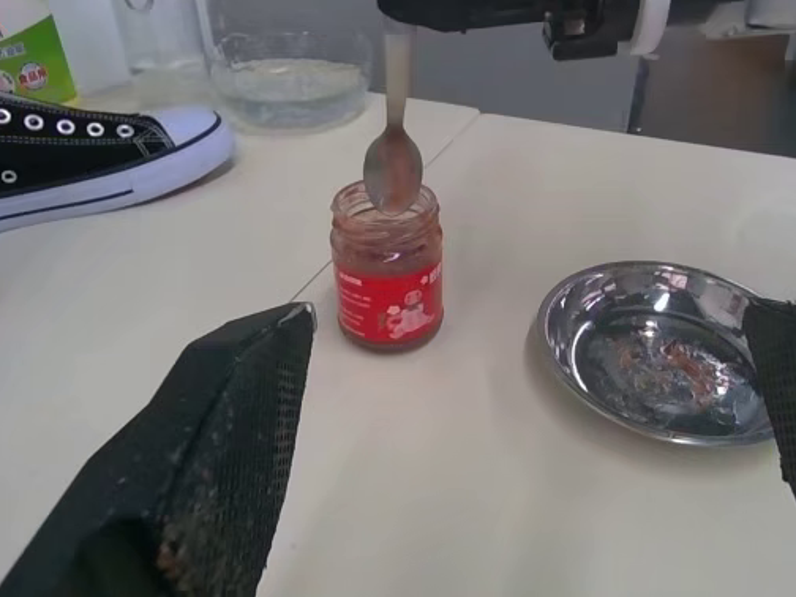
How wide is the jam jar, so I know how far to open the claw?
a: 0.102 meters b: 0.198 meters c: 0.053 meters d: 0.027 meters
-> c
